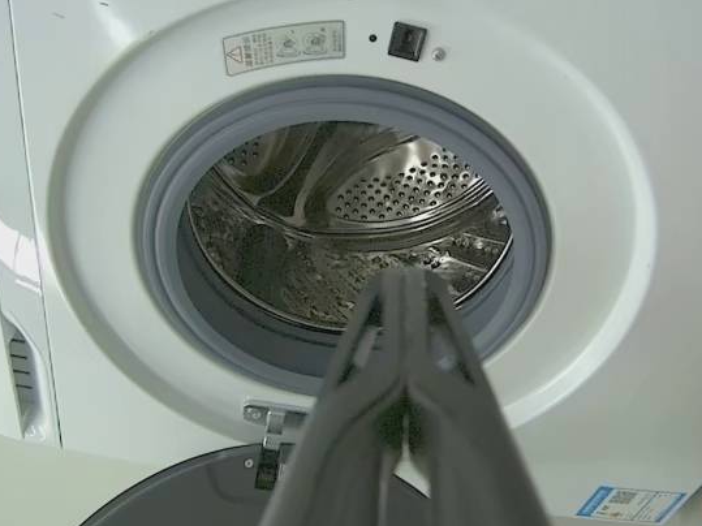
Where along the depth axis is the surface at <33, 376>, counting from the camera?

0.638 m

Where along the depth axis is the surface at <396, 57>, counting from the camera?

0.433 m

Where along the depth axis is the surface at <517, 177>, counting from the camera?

0.484 m

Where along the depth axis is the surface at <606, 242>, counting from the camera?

0.518 m

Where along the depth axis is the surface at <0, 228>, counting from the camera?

0.524 m

